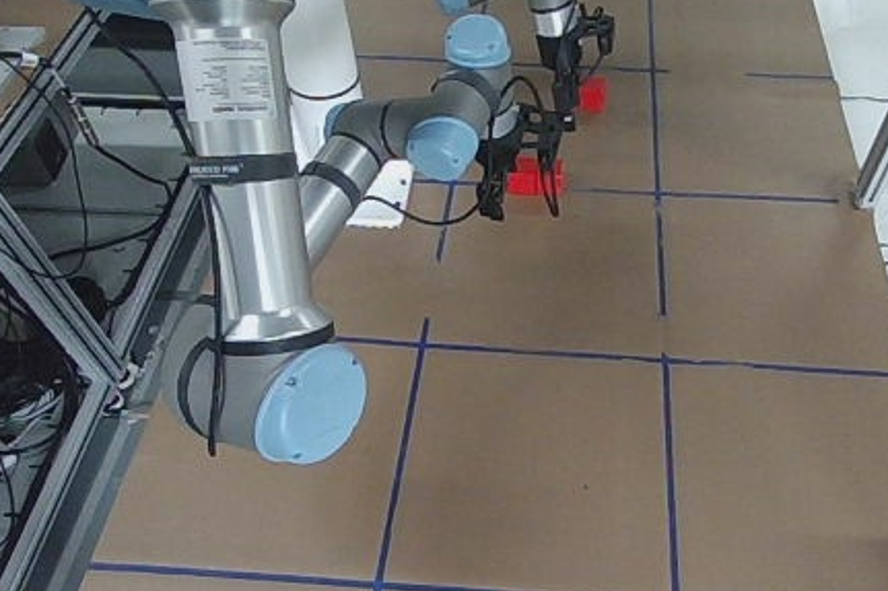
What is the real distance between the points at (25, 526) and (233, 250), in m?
1.599
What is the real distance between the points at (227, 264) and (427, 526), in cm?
52.3
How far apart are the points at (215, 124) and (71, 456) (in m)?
1.662
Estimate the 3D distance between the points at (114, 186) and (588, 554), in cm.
226.2
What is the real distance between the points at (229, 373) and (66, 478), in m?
1.561
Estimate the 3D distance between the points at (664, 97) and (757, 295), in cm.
56.9
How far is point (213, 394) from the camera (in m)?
0.711
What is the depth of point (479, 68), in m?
0.905
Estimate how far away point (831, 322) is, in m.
1.290
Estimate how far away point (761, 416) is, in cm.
117.7
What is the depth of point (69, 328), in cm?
192.4
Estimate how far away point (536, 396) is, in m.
1.196
